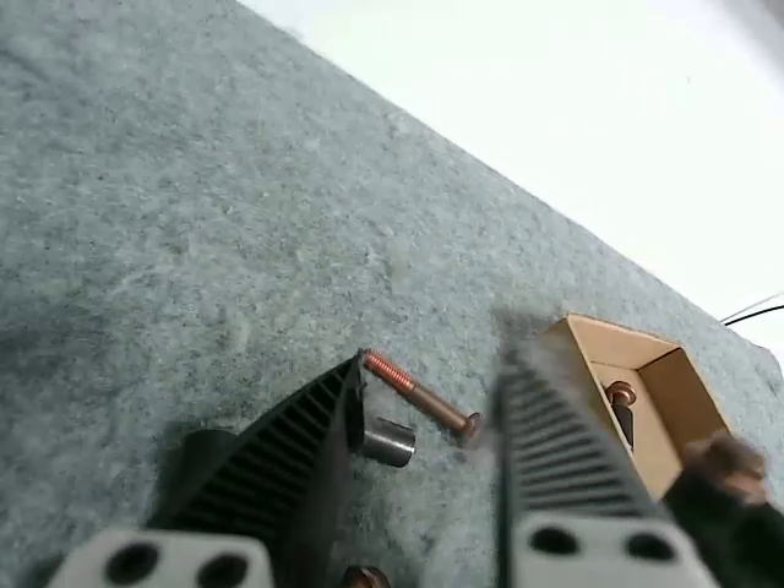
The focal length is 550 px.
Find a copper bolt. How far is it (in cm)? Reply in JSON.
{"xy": [463, 425], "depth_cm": 27.0}
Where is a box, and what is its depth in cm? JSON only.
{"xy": [676, 413], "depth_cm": 41.4}
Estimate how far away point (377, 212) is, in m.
0.35
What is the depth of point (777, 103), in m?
0.46
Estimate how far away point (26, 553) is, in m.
0.15
